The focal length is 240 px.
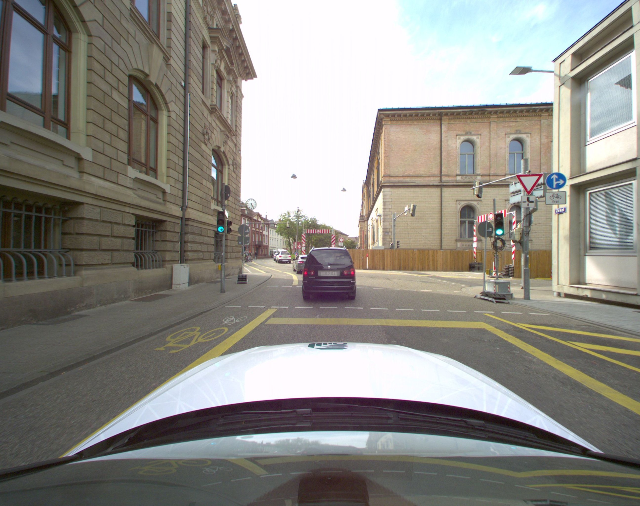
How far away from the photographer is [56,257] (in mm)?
5923

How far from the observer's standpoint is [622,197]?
23.5ft

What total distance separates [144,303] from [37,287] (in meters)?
2.28

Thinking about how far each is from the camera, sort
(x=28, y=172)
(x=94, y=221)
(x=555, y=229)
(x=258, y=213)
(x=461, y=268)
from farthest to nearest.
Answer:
(x=258, y=213), (x=461, y=268), (x=555, y=229), (x=94, y=221), (x=28, y=172)

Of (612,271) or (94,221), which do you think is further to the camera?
(612,271)

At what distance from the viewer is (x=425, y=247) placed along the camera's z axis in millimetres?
27752

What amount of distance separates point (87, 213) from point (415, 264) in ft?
73.1

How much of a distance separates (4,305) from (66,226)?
2.35 m

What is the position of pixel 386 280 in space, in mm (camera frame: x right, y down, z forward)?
(3621, 1682, 14112)

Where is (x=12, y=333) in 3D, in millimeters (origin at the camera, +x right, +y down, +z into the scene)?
(-5603, 1455, 4301)

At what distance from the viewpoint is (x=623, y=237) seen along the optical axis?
716cm

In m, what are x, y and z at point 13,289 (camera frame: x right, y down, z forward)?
(-5.94, 0.72, 4.58)

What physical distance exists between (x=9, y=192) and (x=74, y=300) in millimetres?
2529

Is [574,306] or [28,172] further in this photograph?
[574,306]

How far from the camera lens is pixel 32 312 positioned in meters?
4.91

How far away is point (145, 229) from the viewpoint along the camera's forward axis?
8.71 meters

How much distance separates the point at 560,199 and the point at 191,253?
1438 centimetres

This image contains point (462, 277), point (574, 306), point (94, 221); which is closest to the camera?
point (94, 221)

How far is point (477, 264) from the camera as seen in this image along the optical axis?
21816 mm

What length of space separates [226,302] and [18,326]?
161 inches

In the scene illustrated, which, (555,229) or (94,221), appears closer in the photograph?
(94,221)

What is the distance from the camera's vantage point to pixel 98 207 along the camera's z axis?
255 inches

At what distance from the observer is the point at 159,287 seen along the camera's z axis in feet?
28.8
